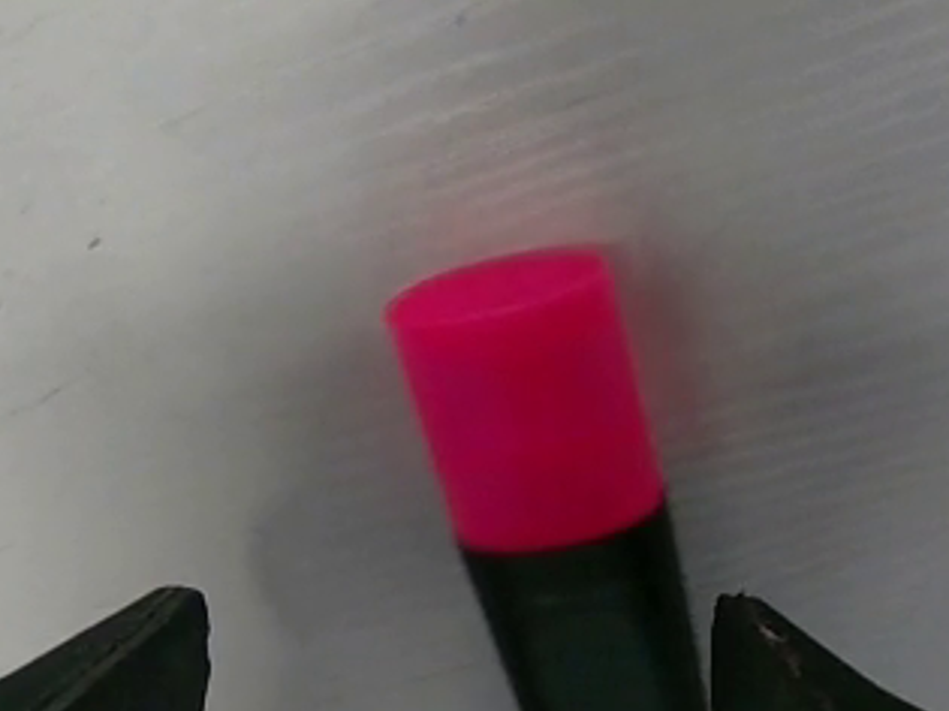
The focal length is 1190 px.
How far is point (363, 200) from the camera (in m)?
0.140
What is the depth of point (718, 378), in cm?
14.9
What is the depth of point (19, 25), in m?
0.132
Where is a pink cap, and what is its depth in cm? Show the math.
Pixel: (513, 353)
Endpoints: (490, 263), (561, 547)
Size in pixels = sqrt((561 - 490)^2 + (547 - 263)^2) = 293 px
True size ≈ 3.5 cm
Depth = focal length * true size / size in pixels = 1190 * 3.5 / 293 = 14.2 cm
